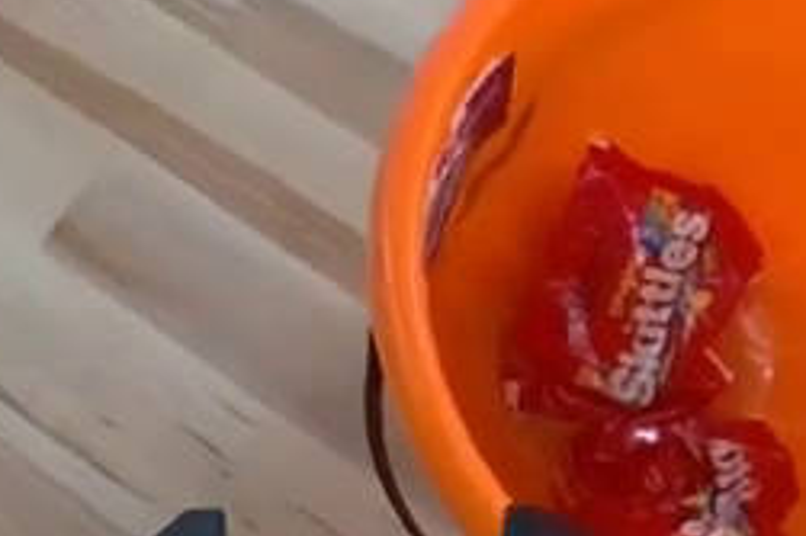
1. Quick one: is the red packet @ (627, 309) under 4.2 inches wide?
Yep
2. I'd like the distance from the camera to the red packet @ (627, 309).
About 30.3 centimeters
